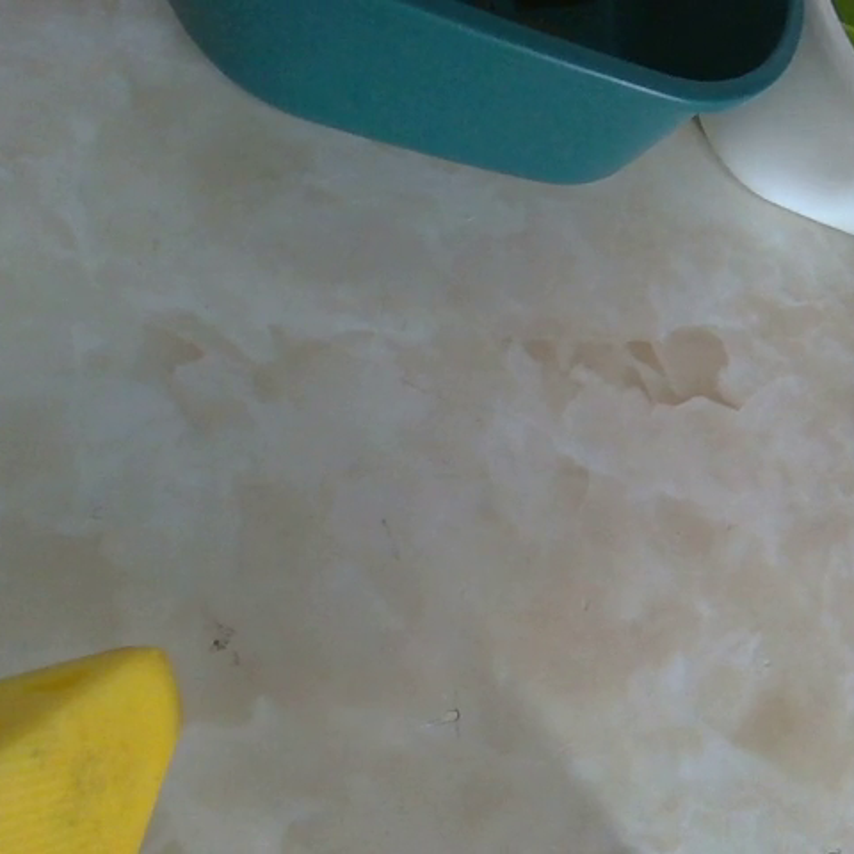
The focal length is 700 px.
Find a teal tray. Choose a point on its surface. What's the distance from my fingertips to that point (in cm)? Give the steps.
Where the fingertips would meet: pixel (526, 688), depth ≈ 9.4 cm
Teal tray: pixel (545, 89), depth ≈ 15.4 cm
Ahead = object depth - fingertip depth = 15.4 - 9.4 = 6.0 cm
Right of the fingertips ≈ 0.5 cm
Down from the fingertips ≈ -11.0 cm
Distance = √(ahead² + right² + down²) = √(6.0² + 0.5² + (-11.0)²) = 12.5 cm
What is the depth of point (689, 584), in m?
0.21
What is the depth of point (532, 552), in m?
0.19
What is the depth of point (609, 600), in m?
0.20
